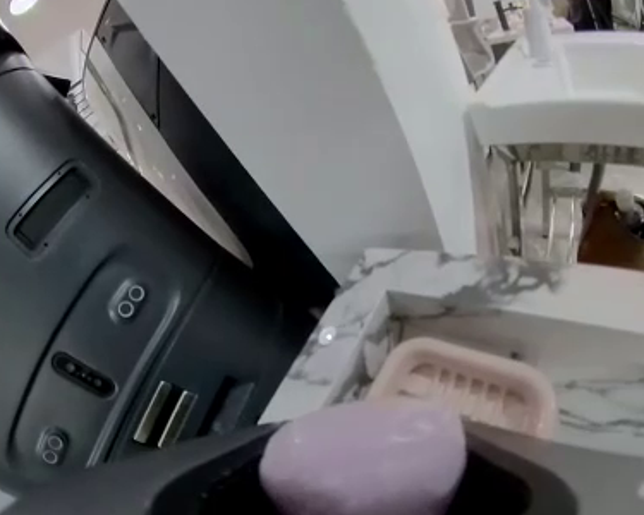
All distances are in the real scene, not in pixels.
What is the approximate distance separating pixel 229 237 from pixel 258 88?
525 mm

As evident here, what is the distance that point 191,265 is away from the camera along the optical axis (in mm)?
397

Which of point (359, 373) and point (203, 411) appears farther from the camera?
point (203, 411)

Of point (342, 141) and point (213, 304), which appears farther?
point (213, 304)

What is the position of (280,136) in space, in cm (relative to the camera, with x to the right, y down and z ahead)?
(-4.4, -12.4, 26.1)

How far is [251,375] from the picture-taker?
1.424 feet

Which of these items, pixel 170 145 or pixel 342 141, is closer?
pixel 342 141

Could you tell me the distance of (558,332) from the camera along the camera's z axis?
77 mm

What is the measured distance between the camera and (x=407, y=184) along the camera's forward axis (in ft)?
0.715

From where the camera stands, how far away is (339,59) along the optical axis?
0.541ft

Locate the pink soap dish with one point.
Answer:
[466, 381]

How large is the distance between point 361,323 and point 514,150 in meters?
0.310

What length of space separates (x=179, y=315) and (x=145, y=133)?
0.508 m

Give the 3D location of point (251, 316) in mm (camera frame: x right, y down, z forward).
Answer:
(-130, 105, 462)

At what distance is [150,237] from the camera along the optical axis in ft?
1.165

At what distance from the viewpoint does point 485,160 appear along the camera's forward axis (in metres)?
0.315

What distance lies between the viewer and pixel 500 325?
0.315ft

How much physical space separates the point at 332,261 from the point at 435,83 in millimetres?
286
